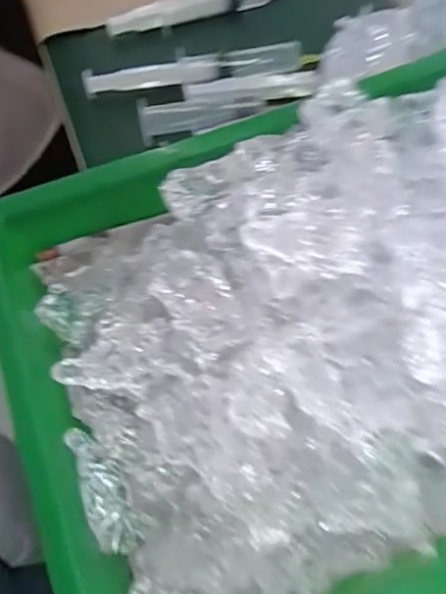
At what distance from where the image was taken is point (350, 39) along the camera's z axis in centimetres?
44.8

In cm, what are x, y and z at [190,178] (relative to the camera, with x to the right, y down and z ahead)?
(-1.8, -6.6, 32.6)

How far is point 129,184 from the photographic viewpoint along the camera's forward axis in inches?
13.39

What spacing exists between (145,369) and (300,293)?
9.3 cm

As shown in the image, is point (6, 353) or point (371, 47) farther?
point (371, 47)

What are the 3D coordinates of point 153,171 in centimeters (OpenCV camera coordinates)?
(-4.0, -7.3, 33.9)

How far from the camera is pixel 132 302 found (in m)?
0.333

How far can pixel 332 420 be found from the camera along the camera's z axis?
11.23 inches

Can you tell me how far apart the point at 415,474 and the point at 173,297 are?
0.523 ft

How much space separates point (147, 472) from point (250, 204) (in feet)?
0.519

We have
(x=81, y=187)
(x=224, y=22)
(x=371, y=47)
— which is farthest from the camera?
(x=224, y=22)

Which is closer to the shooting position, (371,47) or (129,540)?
(129,540)

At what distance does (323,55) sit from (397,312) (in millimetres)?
265

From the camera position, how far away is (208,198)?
33.0cm

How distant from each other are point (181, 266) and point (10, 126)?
0.422 meters

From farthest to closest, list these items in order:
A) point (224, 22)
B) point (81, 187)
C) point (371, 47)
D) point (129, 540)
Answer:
point (224, 22)
point (371, 47)
point (81, 187)
point (129, 540)

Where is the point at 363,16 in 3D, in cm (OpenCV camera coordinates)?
(10.7, -21.4, 43.2)

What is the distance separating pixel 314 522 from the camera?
300mm

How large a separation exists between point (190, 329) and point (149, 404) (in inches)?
1.76

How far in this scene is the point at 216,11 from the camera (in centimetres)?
50.0

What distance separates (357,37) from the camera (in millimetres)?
445

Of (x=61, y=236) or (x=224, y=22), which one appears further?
(x=224, y=22)

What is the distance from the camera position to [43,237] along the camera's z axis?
1.170 ft
